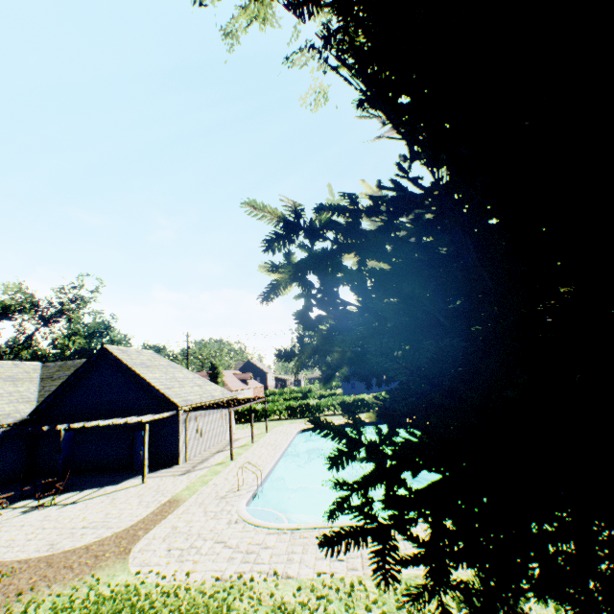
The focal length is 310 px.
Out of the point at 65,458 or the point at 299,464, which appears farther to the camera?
the point at 299,464

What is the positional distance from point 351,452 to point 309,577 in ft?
19.7

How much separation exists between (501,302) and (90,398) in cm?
2426

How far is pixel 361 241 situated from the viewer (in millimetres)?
3930

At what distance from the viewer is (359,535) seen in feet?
8.05

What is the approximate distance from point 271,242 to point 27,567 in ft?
39.4

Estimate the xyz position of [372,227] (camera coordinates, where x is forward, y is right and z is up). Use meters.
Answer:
(6.88, 1.47, 1.77)

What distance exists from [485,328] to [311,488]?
21834 millimetres

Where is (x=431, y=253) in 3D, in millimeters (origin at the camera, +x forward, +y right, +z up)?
(4398, 1780, 763)

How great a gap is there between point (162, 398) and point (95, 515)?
8.17 metres

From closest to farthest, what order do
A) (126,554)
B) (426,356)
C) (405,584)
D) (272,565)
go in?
(426,356) → (405,584) → (272,565) → (126,554)

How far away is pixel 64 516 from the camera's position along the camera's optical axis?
40.0 ft

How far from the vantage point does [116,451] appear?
19.3 m

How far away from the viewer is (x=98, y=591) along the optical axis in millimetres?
7285

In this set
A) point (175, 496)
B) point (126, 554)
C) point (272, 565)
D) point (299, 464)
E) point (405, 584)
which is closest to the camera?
point (405, 584)

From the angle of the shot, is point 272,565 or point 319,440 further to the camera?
point 319,440

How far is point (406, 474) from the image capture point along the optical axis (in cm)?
2123

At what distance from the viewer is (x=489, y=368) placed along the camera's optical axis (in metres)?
1.60

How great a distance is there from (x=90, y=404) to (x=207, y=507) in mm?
13416

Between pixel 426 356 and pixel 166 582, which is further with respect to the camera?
pixel 166 582

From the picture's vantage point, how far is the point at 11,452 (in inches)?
735

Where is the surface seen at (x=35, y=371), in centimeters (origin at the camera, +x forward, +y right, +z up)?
(2477, -2194, -522)

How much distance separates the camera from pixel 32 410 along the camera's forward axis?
67.7ft
